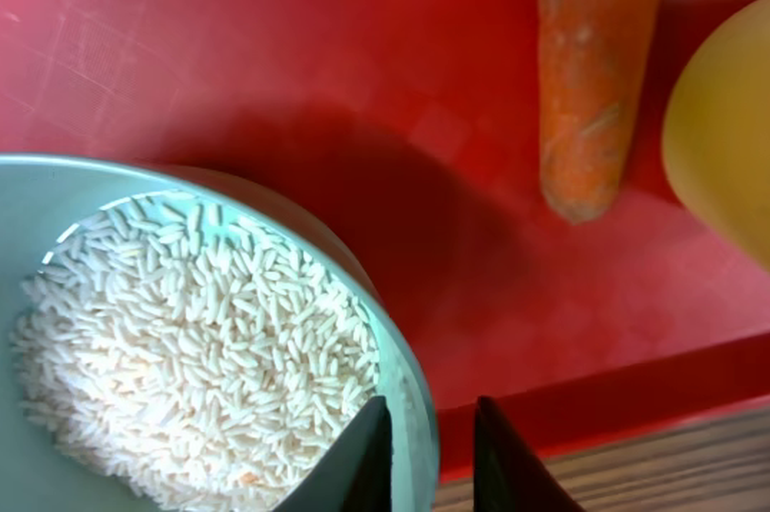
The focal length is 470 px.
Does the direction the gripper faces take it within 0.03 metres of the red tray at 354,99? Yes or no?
No

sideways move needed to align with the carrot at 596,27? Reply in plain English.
I'd say 0.031 metres right.

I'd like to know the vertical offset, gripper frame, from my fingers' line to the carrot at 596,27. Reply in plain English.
Just 0.073 metres up.

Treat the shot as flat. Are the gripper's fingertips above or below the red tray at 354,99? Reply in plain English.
In the shot, the gripper's fingertips are below the red tray at 354,99.

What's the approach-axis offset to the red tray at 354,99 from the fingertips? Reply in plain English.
Estimated 0.043 metres.

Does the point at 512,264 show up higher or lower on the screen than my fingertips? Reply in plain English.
In the picture, the point at 512,264 appears higher than the fingertips.

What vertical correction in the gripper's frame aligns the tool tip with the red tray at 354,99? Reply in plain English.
Move 0.057 metres up.

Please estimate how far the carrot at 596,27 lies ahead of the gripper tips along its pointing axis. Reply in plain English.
0.026 metres more.

